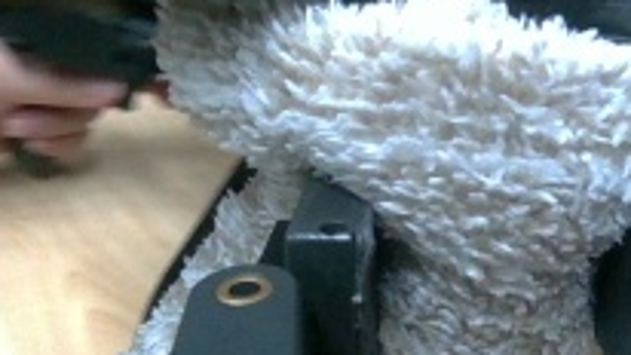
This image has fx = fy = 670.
(1) Check: the fluffy toy at (457, 123) nearer than 100 millimetres to camera?
Solution: yes
(2) Compute the depth of the point at (353, 185) in camera coordinates. Use millimeters. Roughly is fine. Digits only.
Solution: 86
(3) How far away from the viewer does the point at (22, 59) sit? Use millimeters. Roughly is fine. Digits only.
Solution: 329
(4) What's the spatial distance between the fluffy toy at (457, 123) and the point at (353, 185)? Use millimeters. Roughly is fine. Digits only.
Solution: 16
(5) distance camera the point at (203, 169)
Use millimeters. Roughly is fine. Digits only.
Solution: 407
